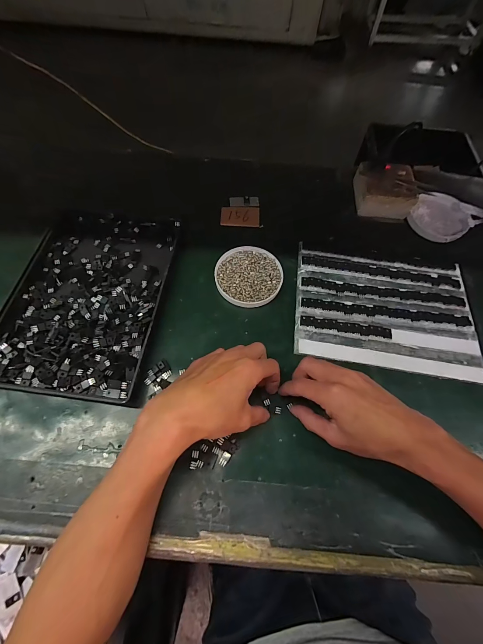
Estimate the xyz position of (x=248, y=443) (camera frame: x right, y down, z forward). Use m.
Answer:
(0.008, 0.138, 0.310)

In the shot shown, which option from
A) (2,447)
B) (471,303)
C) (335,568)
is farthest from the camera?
(471,303)

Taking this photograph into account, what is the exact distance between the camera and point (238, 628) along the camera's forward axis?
15.07 inches

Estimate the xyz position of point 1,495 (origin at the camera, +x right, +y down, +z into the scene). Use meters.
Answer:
(-0.248, 0.178, 0.281)

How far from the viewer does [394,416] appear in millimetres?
254

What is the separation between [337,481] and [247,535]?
0.110 metres

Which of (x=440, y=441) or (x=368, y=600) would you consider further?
(x=368, y=600)

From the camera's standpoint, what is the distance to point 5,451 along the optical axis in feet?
0.992

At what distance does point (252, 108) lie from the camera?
1735 millimetres

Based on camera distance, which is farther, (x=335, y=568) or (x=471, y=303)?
(x=471, y=303)

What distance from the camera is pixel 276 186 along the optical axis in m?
0.642

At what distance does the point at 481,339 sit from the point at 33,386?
1.913 feet

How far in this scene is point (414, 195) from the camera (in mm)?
443

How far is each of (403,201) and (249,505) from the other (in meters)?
0.492

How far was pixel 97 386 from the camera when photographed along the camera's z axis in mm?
320

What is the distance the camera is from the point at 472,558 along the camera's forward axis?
269mm

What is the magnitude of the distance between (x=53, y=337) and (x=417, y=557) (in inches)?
18.22

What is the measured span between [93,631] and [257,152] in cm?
208.6

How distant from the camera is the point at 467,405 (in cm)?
33.5

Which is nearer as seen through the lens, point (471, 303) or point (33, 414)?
point (33, 414)

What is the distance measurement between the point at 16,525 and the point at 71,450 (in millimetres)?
76

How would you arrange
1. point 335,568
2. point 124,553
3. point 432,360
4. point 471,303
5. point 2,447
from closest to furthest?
point 124,553 → point 335,568 → point 2,447 → point 432,360 → point 471,303

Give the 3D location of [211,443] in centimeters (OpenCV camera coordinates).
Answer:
(-3.4, 13.8, 30.9)
